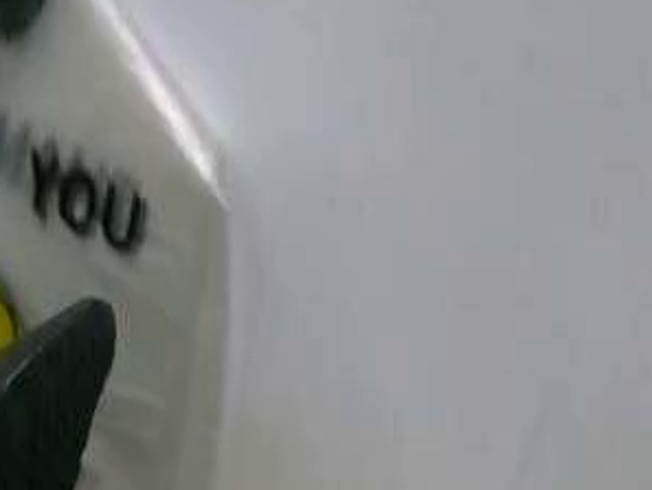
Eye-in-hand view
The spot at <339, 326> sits 0.46 meters from the camera.
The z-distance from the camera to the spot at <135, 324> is 0.45 meters.
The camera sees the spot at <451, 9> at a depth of 0.45 meters.
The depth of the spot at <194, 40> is 0.46 meters.
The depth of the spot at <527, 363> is 0.46 meters.
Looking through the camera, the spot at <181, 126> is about 0.44 meters away.
